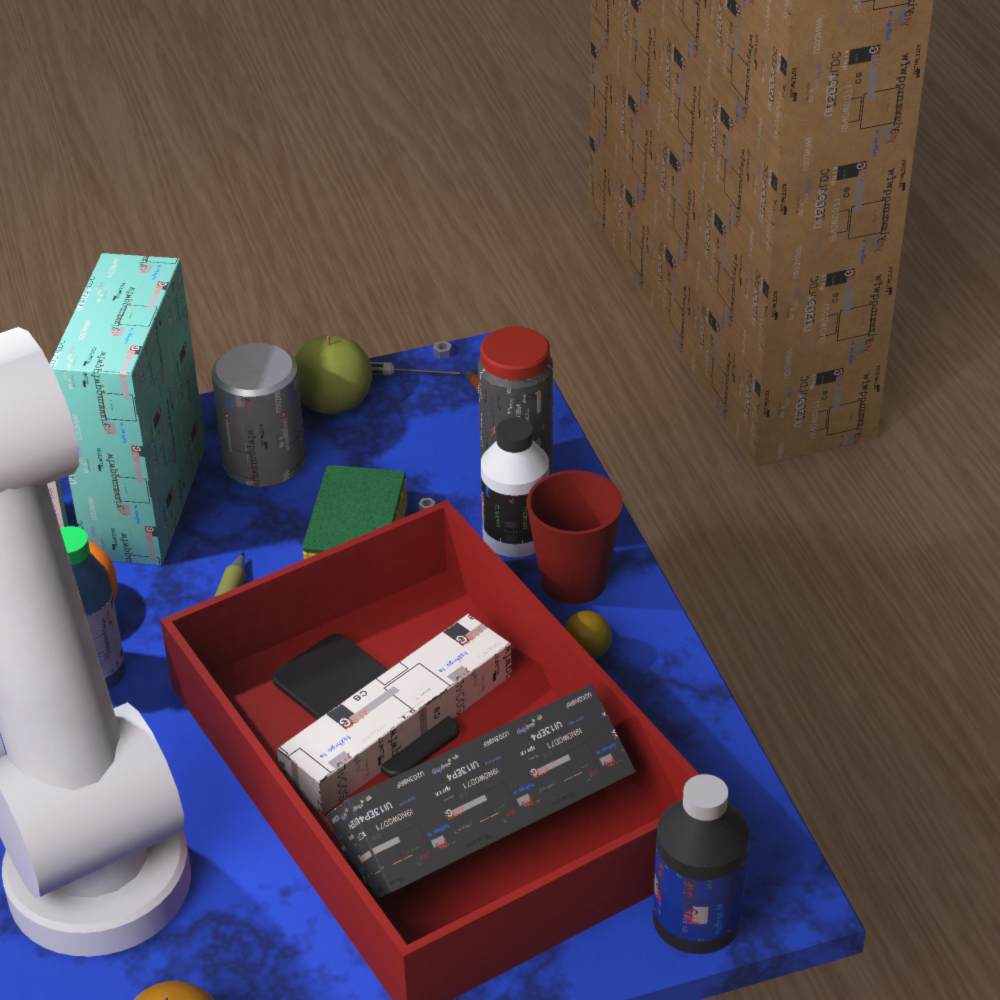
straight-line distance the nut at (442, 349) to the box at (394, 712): 1.7 ft
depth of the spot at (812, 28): 8.7 ft
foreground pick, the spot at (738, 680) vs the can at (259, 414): the can at (259, 414)
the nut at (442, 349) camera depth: 6.8 ft
